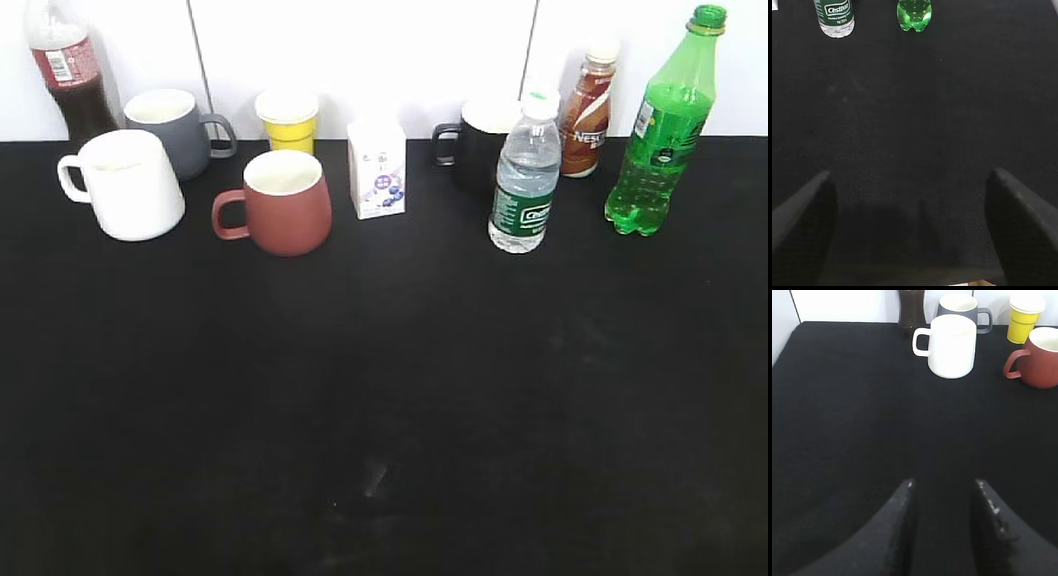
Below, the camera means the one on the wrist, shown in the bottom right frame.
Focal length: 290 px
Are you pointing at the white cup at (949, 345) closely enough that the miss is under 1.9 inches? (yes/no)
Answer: Yes
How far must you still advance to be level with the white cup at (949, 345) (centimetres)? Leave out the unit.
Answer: 40.3
